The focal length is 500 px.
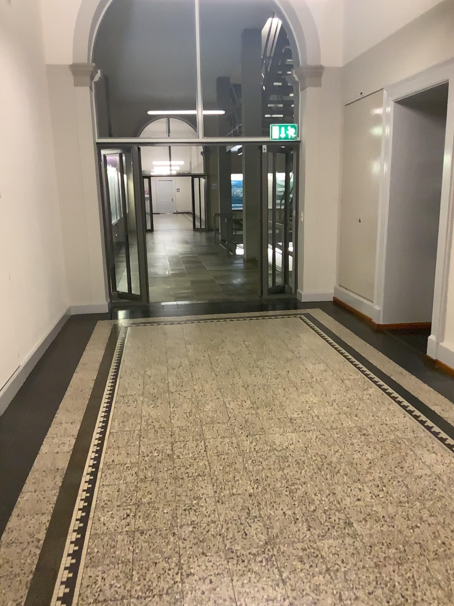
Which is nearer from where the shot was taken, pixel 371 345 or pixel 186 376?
pixel 186 376

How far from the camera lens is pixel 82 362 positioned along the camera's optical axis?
455cm

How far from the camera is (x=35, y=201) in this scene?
4742mm

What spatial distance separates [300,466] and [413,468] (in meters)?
0.62

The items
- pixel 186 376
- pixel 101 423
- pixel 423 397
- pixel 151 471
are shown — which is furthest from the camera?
pixel 186 376

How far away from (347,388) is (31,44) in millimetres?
4279

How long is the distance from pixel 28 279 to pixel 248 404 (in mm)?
2282

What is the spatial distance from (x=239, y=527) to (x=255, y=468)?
51 centimetres

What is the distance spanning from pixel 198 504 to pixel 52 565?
715 millimetres

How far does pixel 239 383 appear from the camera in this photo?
13.3 ft

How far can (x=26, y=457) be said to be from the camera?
9.71ft

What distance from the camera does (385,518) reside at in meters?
2.36

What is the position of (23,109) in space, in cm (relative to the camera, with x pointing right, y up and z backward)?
(-178, 165, -443)

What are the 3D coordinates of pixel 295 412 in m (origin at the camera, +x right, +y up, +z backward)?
(0.49, -0.81, -3.51)

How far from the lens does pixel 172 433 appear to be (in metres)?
3.22

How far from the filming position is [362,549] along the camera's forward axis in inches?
85.4

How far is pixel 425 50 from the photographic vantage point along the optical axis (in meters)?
4.39

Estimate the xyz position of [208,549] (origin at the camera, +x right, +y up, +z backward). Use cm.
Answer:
(-8, -110, -219)

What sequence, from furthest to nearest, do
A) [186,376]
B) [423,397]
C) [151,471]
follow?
1. [186,376]
2. [423,397]
3. [151,471]

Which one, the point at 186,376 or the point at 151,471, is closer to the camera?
the point at 151,471

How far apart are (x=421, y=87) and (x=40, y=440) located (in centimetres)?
426

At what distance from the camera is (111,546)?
87.0 inches
